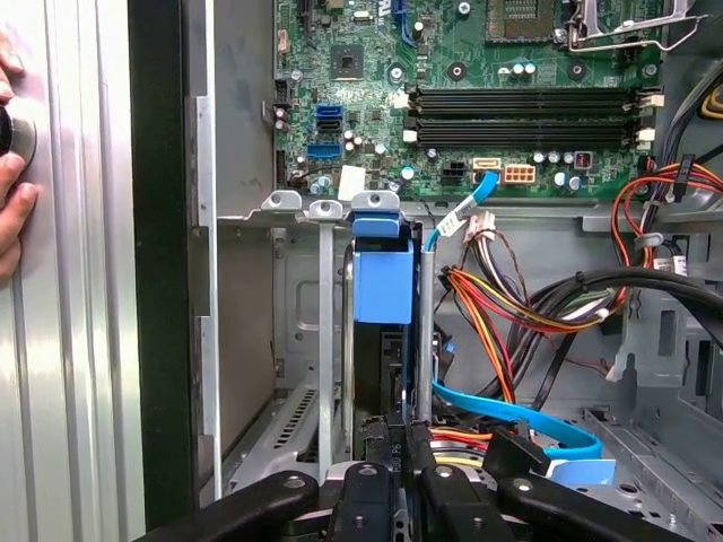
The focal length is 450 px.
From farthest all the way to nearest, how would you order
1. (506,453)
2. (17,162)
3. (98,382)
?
(98,382) → (17,162) → (506,453)

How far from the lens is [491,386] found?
24.6 centimetres

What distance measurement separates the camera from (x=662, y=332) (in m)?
0.248

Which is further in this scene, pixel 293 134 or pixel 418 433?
pixel 293 134

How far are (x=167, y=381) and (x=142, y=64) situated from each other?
107 mm

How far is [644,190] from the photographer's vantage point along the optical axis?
0.279 metres

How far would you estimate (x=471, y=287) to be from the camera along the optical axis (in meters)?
0.258

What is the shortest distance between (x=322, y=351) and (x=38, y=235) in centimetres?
29.5

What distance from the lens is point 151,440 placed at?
0.518ft

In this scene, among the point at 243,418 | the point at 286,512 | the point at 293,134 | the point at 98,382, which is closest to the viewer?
the point at 286,512

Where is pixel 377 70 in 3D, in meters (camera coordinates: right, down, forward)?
(0.011, -0.134, 0.289)

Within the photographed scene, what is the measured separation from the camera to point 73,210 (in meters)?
0.336

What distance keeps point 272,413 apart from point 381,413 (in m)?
0.136

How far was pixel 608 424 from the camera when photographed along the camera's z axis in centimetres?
29.7

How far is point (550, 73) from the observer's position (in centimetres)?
27.9

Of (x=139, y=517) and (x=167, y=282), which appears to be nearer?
(x=167, y=282)

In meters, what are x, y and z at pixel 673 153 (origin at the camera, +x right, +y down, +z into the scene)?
(0.191, -0.076, 0.270)

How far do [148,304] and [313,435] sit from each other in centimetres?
11.9

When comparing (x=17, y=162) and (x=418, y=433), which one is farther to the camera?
(x=17, y=162)

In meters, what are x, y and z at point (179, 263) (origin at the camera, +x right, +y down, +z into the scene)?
(-0.062, -0.004, 0.151)

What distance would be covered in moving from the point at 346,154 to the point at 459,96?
8.0cm

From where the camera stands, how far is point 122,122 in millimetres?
327

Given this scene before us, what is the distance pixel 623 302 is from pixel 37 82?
0.428 meters
